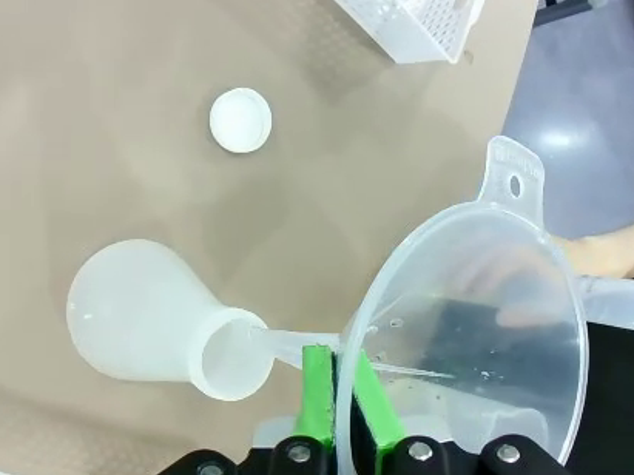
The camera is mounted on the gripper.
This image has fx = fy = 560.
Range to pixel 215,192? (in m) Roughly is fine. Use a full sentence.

Along the camera's viewing axis, pixel 215,192 is 0.45 m out.

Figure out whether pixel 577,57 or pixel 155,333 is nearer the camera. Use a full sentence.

Checking pixel 155,333 against pixel 577,57, the one with less depth is pixel 155,333.

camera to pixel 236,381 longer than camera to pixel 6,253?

No.

